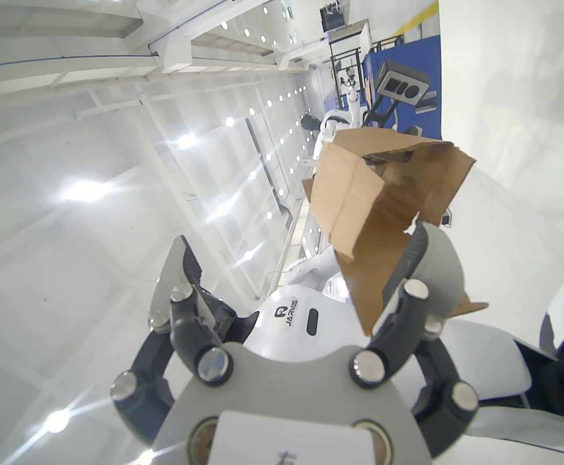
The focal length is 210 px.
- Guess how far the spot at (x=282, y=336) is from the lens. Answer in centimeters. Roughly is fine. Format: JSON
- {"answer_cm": 46}
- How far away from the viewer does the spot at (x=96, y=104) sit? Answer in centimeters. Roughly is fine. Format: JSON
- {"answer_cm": 331}
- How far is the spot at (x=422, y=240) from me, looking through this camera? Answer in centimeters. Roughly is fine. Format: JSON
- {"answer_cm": 9}
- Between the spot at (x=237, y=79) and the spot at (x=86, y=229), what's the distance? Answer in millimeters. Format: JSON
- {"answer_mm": 5745}
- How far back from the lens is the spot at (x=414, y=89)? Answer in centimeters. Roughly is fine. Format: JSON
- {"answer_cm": 27}
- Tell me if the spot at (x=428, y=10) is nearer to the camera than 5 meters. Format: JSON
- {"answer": true}
